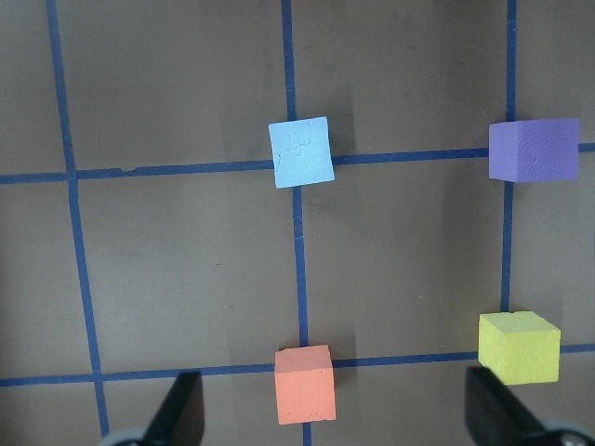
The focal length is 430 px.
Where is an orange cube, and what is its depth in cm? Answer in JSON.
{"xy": [304, 381], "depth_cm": 45.2}
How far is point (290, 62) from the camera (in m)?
0.46
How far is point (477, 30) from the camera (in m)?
0.46
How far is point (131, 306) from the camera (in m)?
0.50
